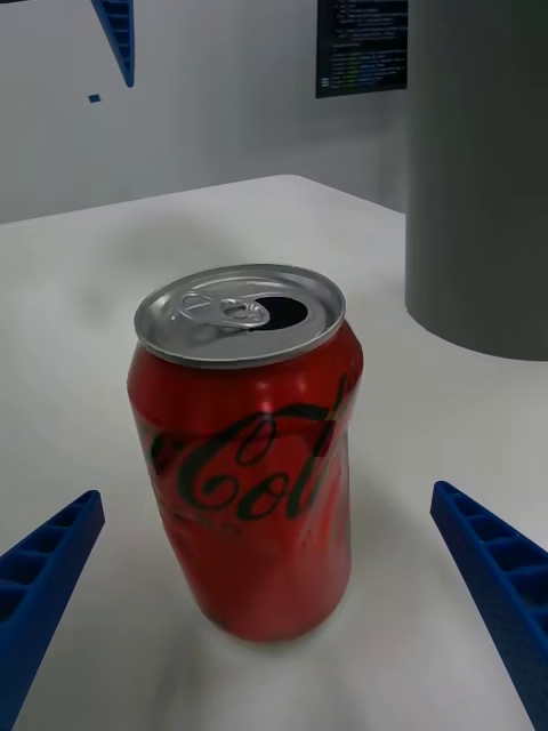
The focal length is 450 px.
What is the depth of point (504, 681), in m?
0.153
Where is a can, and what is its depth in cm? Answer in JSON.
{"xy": [244, 446], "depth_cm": 10.5}
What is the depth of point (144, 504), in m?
0.222
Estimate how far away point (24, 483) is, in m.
0.234
